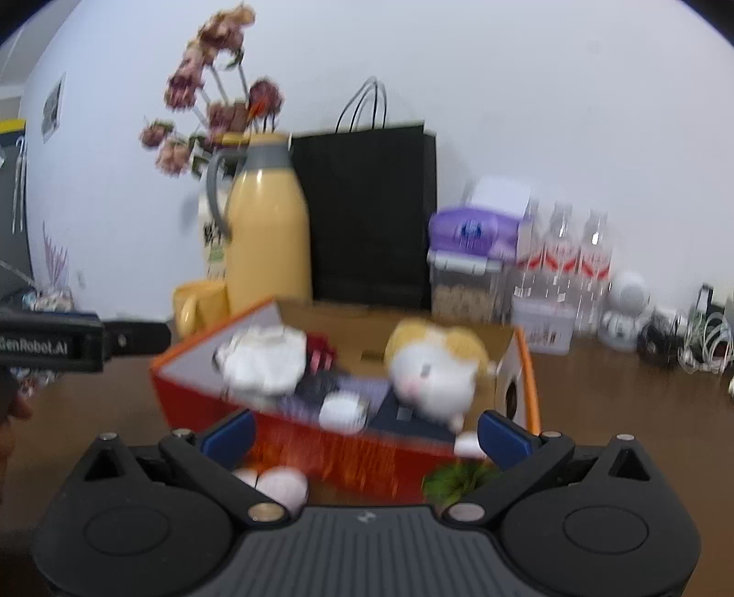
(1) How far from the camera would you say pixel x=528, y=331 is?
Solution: 46.7 cm from the camera.
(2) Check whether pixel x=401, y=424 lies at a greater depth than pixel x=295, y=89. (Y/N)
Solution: N
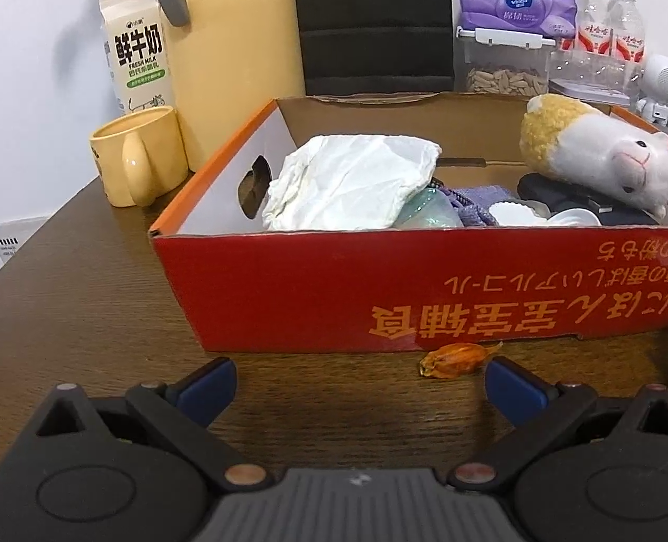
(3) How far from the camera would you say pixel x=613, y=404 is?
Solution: 7.7 cm from the camera.
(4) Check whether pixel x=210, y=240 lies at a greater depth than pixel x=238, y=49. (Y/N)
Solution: N
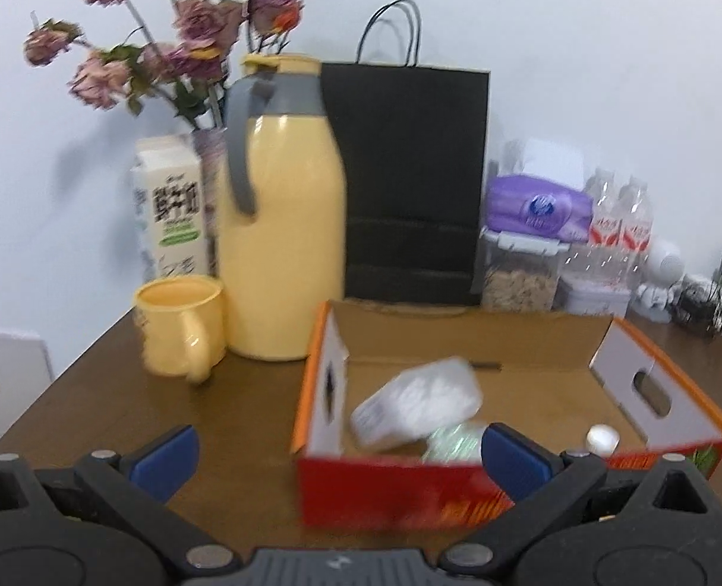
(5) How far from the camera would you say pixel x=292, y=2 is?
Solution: 39.3 cm from the camera.
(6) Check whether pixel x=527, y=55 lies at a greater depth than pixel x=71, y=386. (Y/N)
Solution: Y
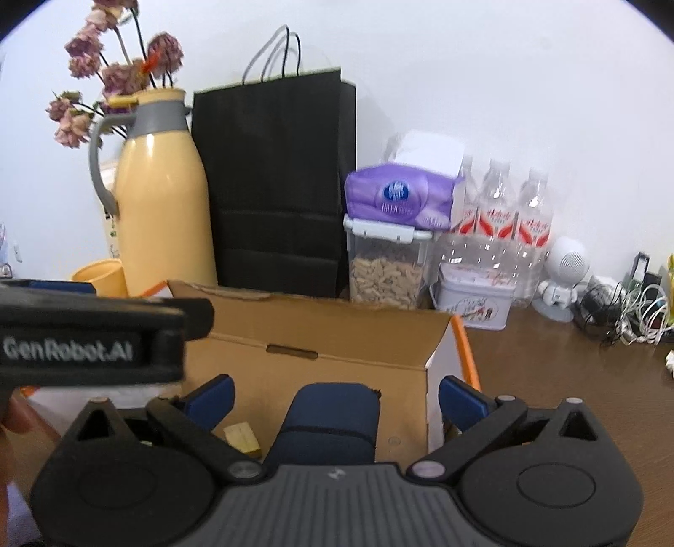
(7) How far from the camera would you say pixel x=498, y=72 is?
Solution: 33.9 cm from the camera.
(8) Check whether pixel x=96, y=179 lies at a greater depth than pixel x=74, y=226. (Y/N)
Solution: N
